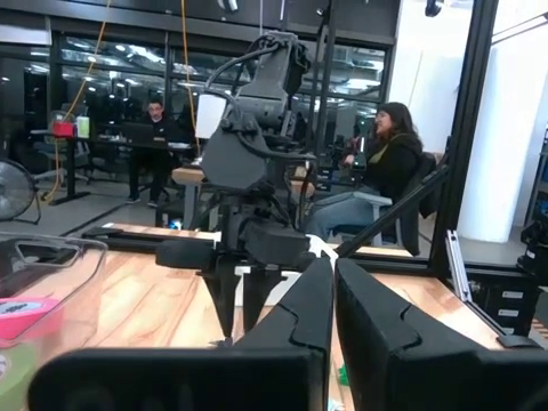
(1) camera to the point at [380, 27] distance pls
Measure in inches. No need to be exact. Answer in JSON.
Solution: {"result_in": 167}
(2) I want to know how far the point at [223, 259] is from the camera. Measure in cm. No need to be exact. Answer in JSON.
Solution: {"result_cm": 38}
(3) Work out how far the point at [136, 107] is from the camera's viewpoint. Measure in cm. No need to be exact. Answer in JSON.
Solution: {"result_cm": 421}
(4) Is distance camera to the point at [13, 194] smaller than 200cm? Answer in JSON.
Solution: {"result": false}
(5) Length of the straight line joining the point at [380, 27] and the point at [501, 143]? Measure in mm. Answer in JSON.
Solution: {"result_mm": 1928}
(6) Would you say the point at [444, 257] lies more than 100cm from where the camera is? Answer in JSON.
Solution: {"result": false}
